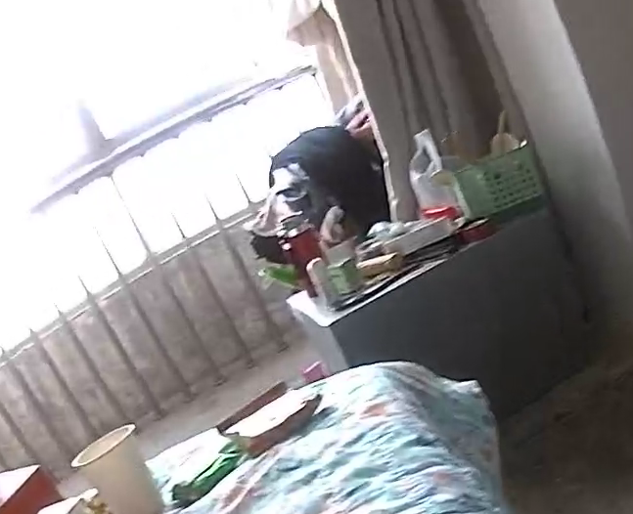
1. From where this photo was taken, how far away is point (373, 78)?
146 centimeters
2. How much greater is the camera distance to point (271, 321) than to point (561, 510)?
164 centimeters
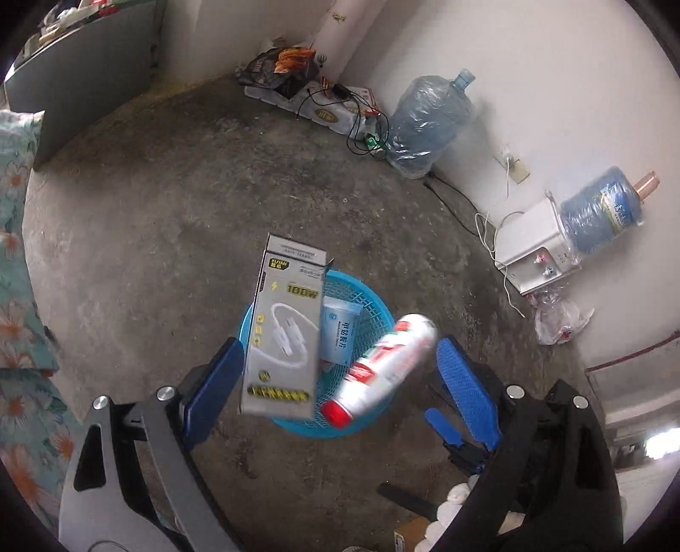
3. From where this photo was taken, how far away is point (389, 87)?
94 centimeters
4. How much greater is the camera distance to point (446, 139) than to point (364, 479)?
36 centimeters
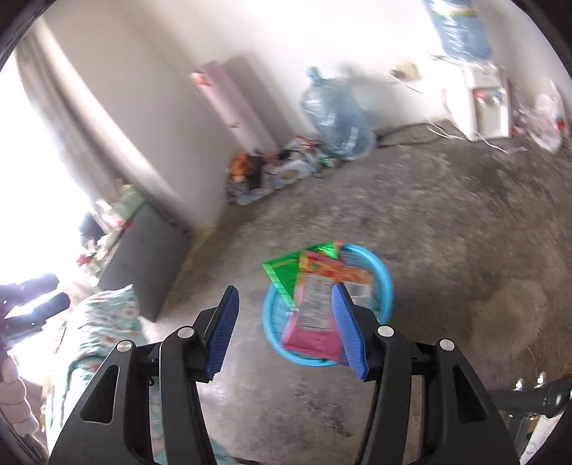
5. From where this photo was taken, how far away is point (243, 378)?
59 centimeters
